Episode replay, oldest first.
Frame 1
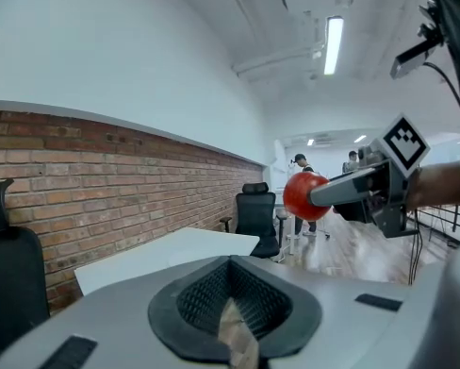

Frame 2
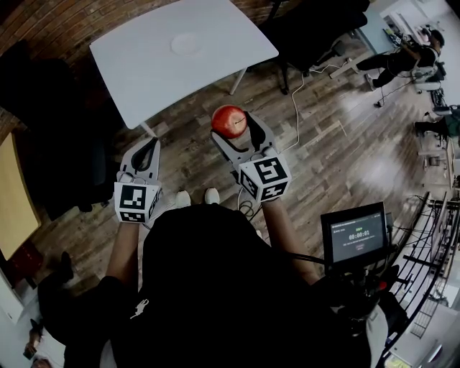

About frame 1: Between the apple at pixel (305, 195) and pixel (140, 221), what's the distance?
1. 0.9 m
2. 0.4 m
1. 0.9 m
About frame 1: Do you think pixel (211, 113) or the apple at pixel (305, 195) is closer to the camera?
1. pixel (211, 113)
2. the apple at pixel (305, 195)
2. the apple at pixel (305, 195)
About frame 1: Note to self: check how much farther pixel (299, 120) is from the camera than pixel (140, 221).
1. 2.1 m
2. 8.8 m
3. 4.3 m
1. 2.1 m
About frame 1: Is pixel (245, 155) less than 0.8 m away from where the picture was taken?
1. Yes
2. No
2. No
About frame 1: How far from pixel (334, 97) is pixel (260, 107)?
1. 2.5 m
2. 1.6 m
2. 1.6 m
